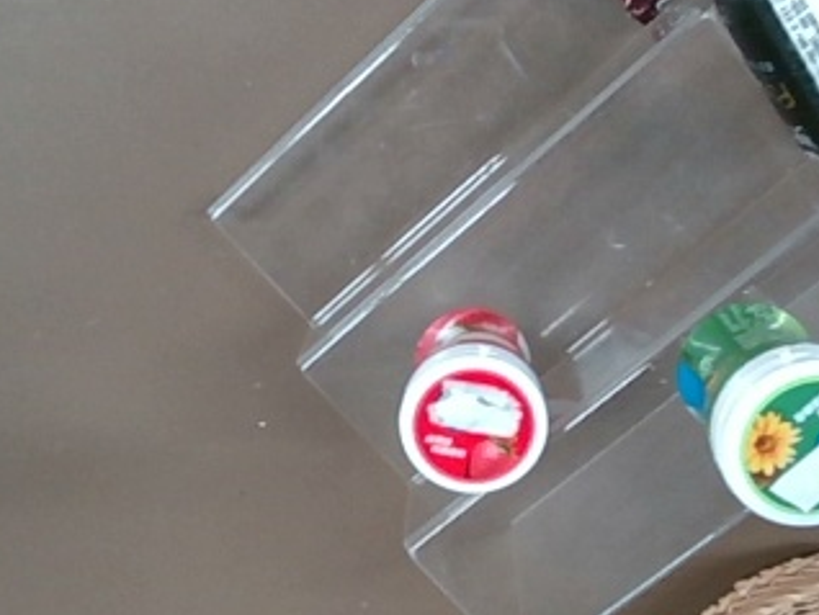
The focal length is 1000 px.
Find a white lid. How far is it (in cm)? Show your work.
Pixel: (472, 423)
Opposite edges: (473, 343), (473, 492)
Size in the image = 492 - 343 = 149 px
Actual size ≈ 5.7 cm
Distance = focal length × actual size / size in the image = 1000 × 5.7 / 149 = 38.3 cm
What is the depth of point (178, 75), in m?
0.497
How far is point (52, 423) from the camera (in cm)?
55.5
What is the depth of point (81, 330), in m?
0.538
